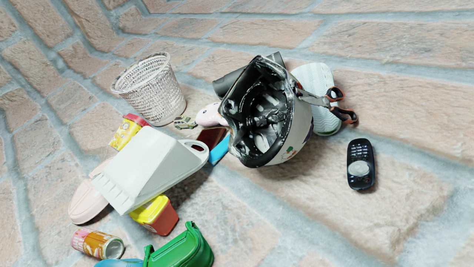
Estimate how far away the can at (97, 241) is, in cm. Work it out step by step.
Edges: (71, 237), (123, 253)
Actual size parallel to the image plane: about 13.1 cm
Apparent size = sqrt((123 - 71)^2 + (253 - 237)^2) = 54 px
Focal length: about 340 px
Depth = focal length * actual size / apparent size = 340 * 13.1 / 54 = 82.5 cm
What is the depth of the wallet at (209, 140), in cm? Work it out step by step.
Edges: (192, 147), (226, 129)
Actual size parallel to the image plane: about 11.1 cm
Apparent size = sqrt((226 - 192)^2 + (147 - 129)^2) = 38 px
Depth = focal length * actual size / apparent size = 340 * 11.1 / 38 = 99.3 cm
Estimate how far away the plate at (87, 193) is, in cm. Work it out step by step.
Edges: (112, 158), (68, 207)
Actual size parallel to the image plane: about 19.4 cm
Apparent size = sqrt((112 - 68)^2 + (207 - 158)^2) = 66 px
Depth = focal length * actual size / apparent size = 340 * 19.4 / 66 = 99.9 cm
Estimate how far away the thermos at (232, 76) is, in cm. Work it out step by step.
Edges: (215, 91), (281, 57)
Actual size parallel to the image plane: about 24.6 cm
Apparent size = sqrt((281 - 215)^2 + (91 - 57)^2) = 74 px
Depth = focal length * actual size / apparent size = 340 * 24.6 / 74 = 113.0 cm
